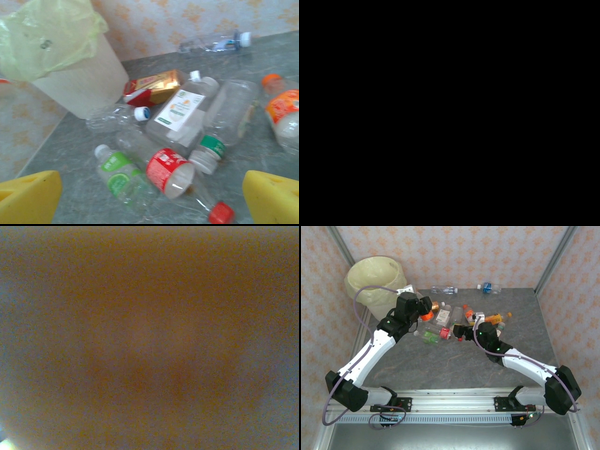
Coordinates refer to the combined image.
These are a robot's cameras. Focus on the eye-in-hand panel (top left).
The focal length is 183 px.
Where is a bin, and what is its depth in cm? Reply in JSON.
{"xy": [89, 79], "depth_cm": 46.4}
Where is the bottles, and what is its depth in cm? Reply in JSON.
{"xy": [229, 112], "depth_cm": 28.6}
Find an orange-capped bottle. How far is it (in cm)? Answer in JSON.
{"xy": [285, 112], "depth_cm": 24.3}
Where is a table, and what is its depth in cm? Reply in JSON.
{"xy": [70, 156], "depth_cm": 48.1}
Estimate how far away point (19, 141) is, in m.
0.607
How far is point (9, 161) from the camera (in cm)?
58.7
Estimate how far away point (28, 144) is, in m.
0.629
